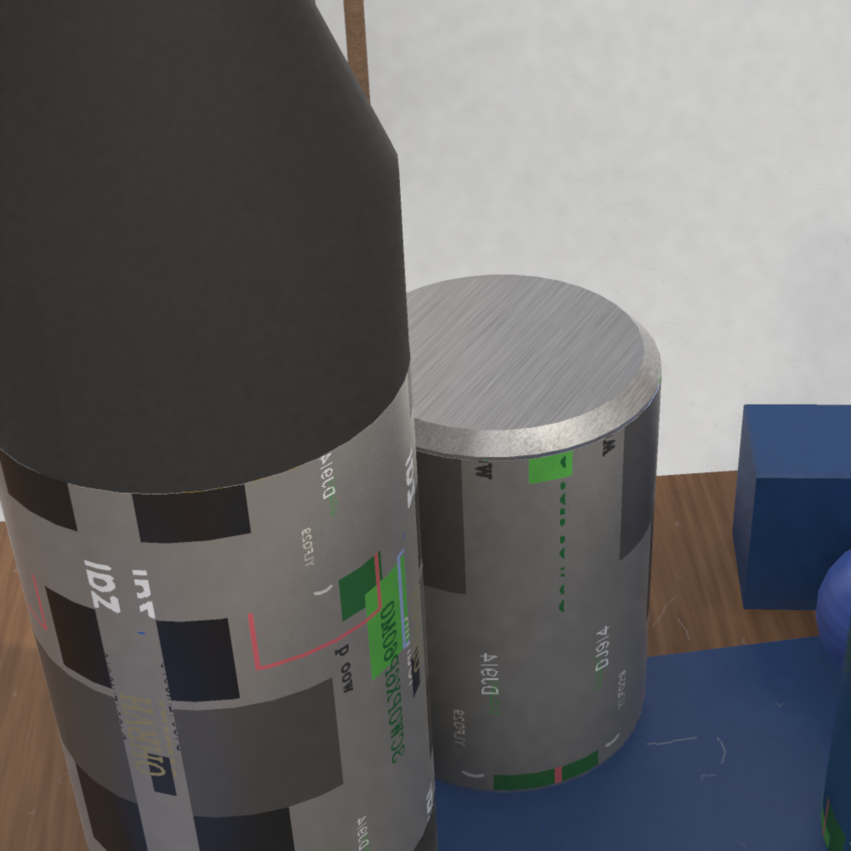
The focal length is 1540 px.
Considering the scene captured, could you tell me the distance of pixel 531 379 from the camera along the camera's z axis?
0.34 meters

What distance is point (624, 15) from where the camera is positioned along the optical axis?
2.60 m

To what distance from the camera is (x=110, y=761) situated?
0.934 ft

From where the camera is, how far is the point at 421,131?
2252 mm

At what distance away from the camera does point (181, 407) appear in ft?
0.76

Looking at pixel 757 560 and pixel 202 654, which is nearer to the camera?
pixel 202 654

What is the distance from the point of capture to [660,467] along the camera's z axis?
155.8 centimetres

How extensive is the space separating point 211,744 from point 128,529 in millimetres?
49

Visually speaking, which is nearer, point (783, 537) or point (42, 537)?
point (42, 537)

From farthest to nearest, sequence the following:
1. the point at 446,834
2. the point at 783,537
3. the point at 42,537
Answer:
the point at 783,537 → the point at 446,834 → the point at 42,537

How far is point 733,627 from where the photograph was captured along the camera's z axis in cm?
43.1

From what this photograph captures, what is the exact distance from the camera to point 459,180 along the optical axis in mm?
2113

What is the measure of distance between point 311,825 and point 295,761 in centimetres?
1.8

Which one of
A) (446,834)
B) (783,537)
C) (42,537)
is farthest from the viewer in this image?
(783,537)

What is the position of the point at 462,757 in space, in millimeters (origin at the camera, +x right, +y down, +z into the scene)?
(9, 81, 374)

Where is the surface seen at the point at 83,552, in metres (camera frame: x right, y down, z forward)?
(-0.056, 0.021, 0.253)

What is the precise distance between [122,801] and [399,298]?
11.1 centimetres

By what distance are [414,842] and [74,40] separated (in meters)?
0.18

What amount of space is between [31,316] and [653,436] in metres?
0.16

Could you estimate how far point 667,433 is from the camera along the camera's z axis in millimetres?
1606

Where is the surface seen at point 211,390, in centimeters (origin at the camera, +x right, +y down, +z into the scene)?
(-3.2, -0.5, 23.2)

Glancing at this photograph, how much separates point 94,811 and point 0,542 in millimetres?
190
